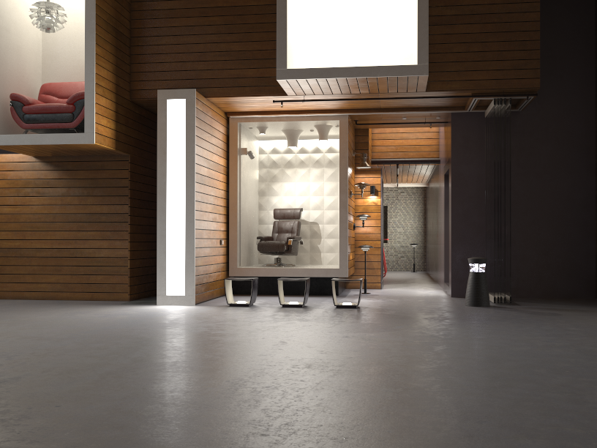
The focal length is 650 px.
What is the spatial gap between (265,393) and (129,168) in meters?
6.75

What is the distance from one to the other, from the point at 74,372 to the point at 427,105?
731 cm

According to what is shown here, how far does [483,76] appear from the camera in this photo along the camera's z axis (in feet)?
30.1

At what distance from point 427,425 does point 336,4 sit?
8418 mm

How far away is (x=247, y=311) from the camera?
8453mm

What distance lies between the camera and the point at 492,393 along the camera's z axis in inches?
152

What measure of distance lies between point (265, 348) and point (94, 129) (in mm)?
4701

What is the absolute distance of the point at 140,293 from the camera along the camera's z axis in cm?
1033

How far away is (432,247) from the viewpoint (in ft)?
53.6

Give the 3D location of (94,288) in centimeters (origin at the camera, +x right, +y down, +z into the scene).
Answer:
(-312, 98, 998)

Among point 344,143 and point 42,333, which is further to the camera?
point 344,143

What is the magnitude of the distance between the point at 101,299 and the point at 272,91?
4.09 meters

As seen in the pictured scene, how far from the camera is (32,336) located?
20.6 feet

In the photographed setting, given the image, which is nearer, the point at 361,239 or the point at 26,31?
the point at 26,31

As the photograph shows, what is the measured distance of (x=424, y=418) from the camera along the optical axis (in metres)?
3.32

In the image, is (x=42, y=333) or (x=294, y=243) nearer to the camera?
(x=42, y=333)

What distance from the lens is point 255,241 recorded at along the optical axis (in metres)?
12.4

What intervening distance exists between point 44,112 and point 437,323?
19.8 feet

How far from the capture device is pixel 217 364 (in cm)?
480

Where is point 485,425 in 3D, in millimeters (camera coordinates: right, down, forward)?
(931, 1004, 3185)

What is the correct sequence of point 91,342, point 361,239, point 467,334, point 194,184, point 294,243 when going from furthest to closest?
point 361,239 → point 294,243 → point 194,184 → point 467,334 → point 91,342

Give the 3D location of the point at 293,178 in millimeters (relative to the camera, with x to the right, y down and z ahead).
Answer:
(-104, -867, 12540)

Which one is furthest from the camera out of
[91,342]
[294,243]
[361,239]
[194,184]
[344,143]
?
[361,239]
